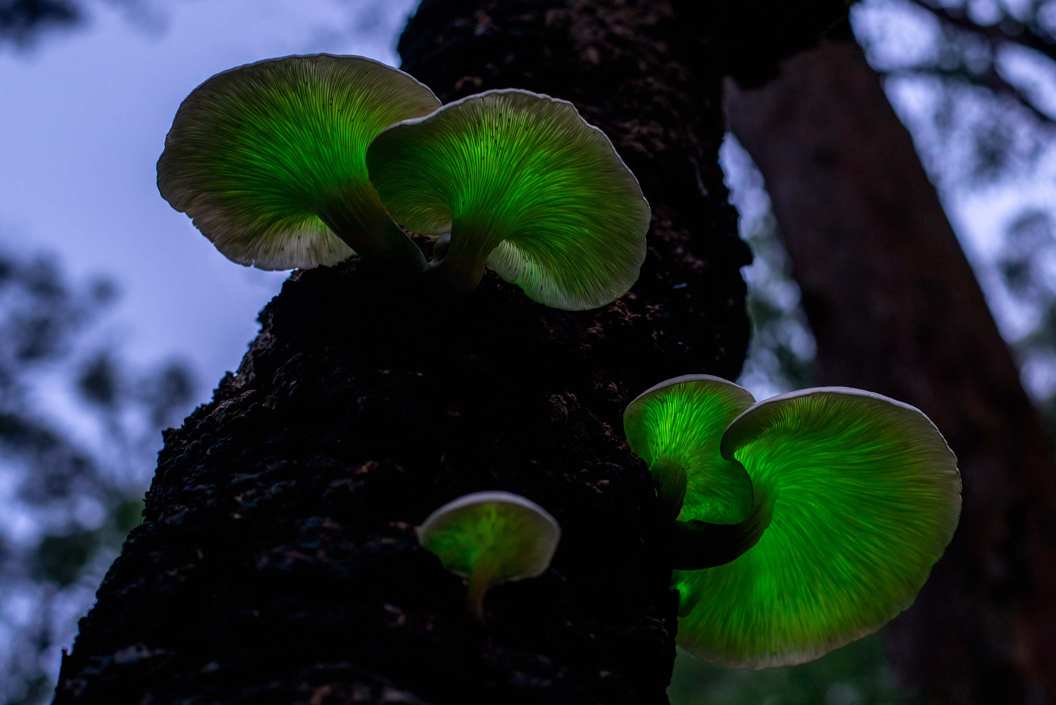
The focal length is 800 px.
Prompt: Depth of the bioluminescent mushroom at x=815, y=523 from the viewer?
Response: 0.47 m.

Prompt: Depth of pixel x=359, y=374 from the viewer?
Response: 0.36 m.

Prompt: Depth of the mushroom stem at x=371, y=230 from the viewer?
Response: 0.39 m.

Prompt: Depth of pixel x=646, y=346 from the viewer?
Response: 0.46 m.

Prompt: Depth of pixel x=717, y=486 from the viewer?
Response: 0.46 m.

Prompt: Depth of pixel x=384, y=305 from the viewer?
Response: 0.39 m.

